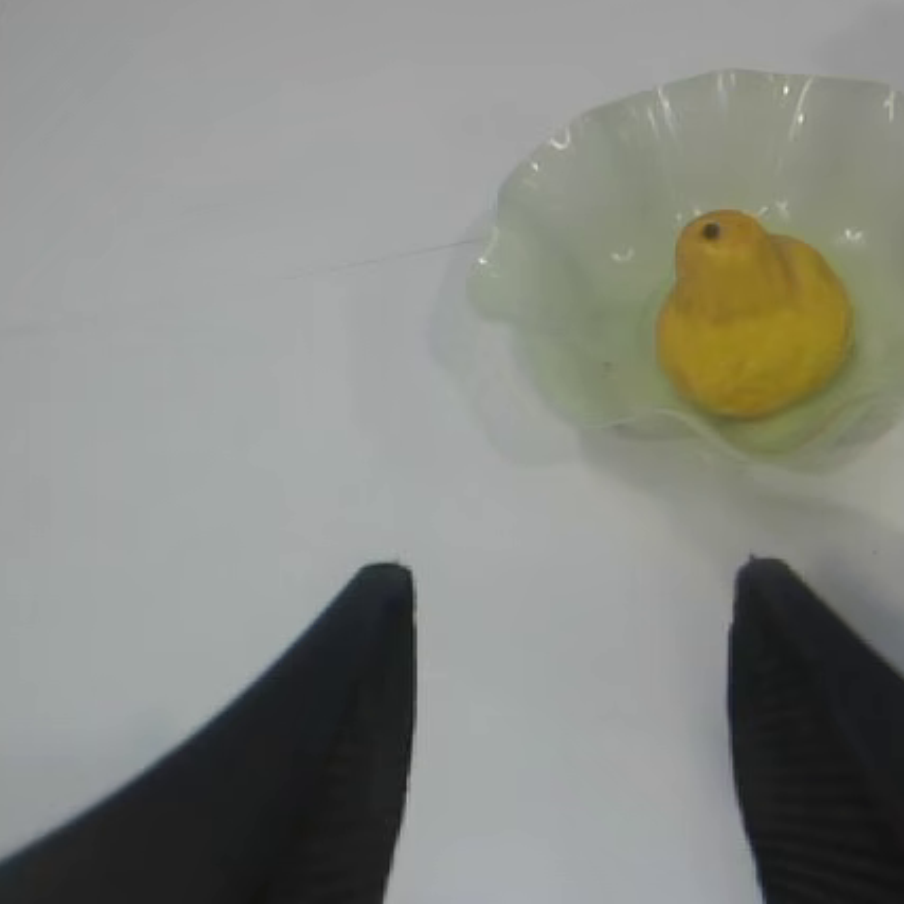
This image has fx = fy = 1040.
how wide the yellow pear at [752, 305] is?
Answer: Maybe 7.1 centimetres.
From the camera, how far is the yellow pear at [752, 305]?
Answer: The camera is 37.2 centimetres from the yellow pear at [752, 305].
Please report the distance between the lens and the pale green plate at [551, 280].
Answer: Looks like 45.0 centimetres.
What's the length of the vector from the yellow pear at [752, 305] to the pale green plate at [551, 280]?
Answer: I'd say 10.7 centimetres.
